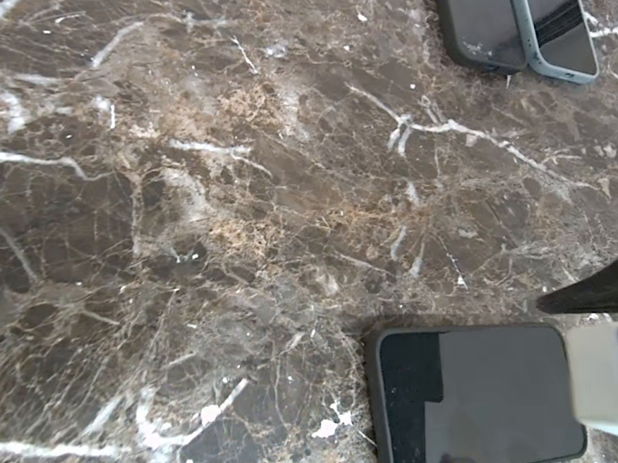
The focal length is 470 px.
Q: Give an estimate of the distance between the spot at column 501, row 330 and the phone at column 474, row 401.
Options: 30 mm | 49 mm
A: 49 mm
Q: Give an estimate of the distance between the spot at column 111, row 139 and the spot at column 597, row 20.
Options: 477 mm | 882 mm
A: 477 mm
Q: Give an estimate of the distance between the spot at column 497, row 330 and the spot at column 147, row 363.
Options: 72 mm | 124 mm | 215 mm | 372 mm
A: 215 mm
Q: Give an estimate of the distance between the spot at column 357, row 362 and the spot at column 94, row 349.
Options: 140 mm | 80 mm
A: 140 mm
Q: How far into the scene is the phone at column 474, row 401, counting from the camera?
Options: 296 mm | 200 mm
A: 296 mm
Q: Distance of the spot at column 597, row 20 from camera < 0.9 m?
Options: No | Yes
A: Yes
